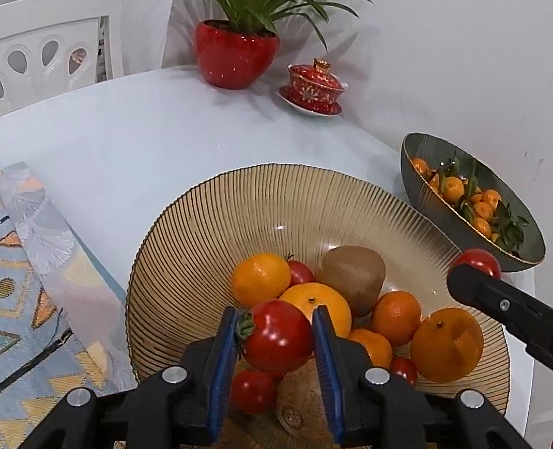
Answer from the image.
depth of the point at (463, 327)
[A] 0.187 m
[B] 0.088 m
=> A
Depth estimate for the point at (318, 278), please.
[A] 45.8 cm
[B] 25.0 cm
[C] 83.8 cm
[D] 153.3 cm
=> B
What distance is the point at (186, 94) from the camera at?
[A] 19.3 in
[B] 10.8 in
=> A
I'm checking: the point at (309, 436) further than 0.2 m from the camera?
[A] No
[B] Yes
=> A
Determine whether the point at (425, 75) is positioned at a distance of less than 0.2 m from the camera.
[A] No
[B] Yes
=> A
